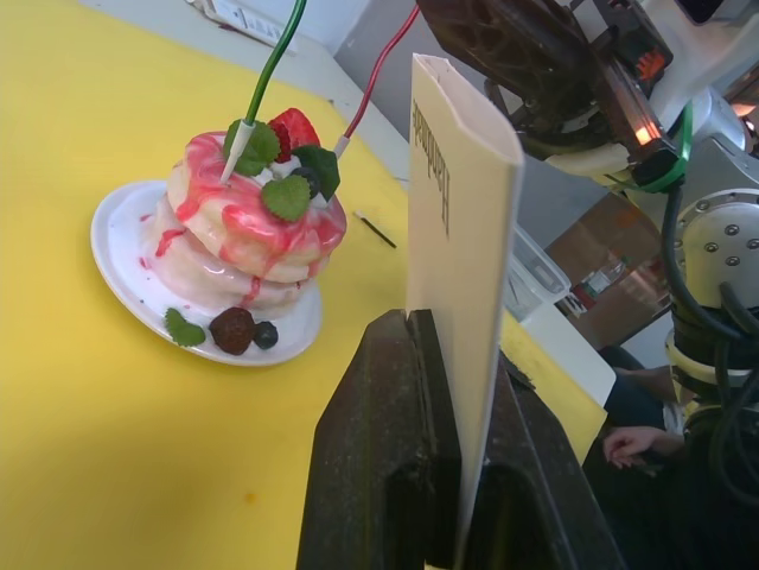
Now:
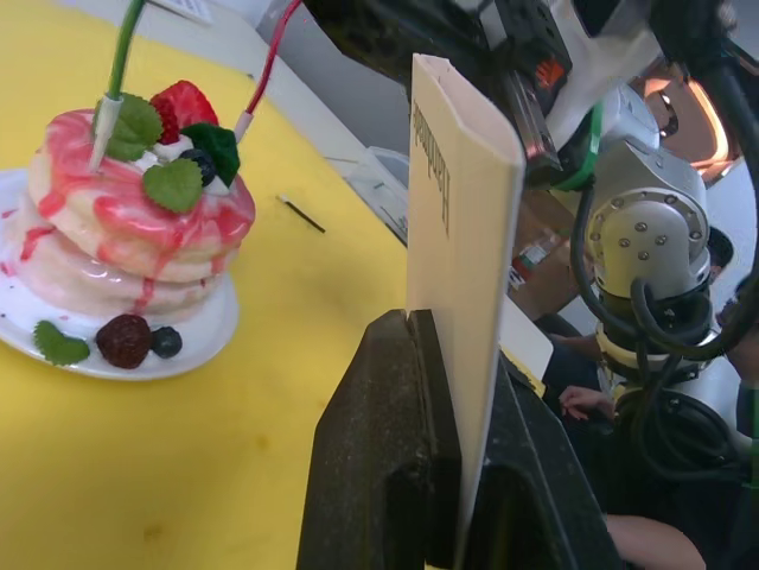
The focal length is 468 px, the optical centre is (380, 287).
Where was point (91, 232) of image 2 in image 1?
[217, 234]
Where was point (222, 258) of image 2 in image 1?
[317, 264]
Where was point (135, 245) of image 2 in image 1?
[251, 247]
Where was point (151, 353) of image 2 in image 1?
[252, 343]
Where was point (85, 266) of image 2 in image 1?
[208, 264]
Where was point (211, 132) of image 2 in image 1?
[317, 153]
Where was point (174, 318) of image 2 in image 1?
[273, 314]
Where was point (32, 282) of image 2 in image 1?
[164, 275]
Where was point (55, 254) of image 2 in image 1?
[184, 252]
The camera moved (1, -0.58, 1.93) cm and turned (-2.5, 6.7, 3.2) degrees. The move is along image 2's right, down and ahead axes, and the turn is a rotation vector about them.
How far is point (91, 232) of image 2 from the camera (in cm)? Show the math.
Same point in image 1: (217, 234)
Lens distortion: small
With the camera's turn undone = (217, 234) rotated by (2.5, -6.7, -3.2) degrees = (148, 221)
Shift in x = 148 - 91 = 57 px
Pixels from centre = 148 - 380 = -232 px
Depth = (focal length · move right - pixels from centre · move ahead) / shift = (468 · 1 - (-232) · 1.93) / 57 = (468 - (-447.76)) / 57 = 915.76 / 57 = 16.1 cm
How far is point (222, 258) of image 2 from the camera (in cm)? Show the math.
Same point in image 1: (317, 264)
Lens distortion: small
With the camera's turn undone = (317, 264) rotated by (2.5, -6.7, -3.2) degrees = (258, 248)
Shift in x = 258 - 222 = 36 px
Pixels from centre = 258 - 380 = -122 px
Depth = (focal length · move right - pixels from centre · move ahead) / shift = (468 · 1 - (-122) · 1.93) / 36 = (468 - (-235.46)) / 36 = 703.46 / 36 = 19.5 cm
